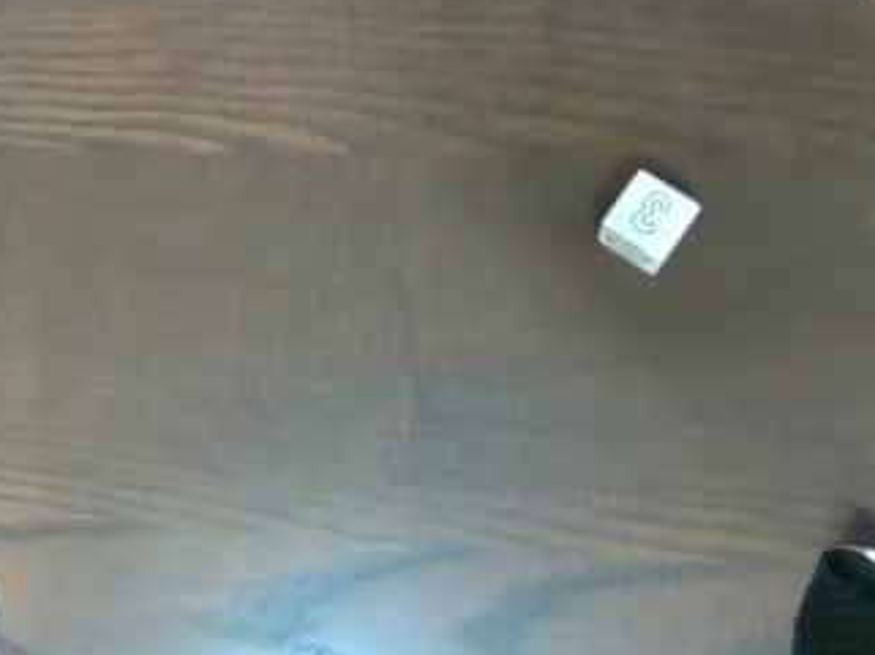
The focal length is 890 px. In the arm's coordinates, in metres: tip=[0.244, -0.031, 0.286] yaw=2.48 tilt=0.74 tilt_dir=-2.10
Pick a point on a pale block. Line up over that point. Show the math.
Pale block: at (652, 214)
Going straight down, the gripper lands at: (458, 544)
Error right in the image ~ 0.084 m
Error up in the image ~ 0.135 m
Image right, in the arm's axes = (cos(yaw), sin(yaw)) = (cos(2.48), sin(2.48)) = (-0.789, 0.614)
Image up, in the arm's axes = (-sin(yaw), cos(yaw)) = (-0.614, -0.789)
Move = error right * image right + error up * image up = 0.084 * (-0.789, 0.614) + 0.135 * (-0.614, -0.789) = (-0.149, -0.055) m
Goal = tip + move = (0.244, -0.031) + (-0.149, -0.055) = (0.095, -0.086) m
Distance to move = sqrt((-0.149)**2 + (-0.055)**2) = 0.159 m
Lined up before the move (within 0.02 m)? 0.159 >= 0.02, so no
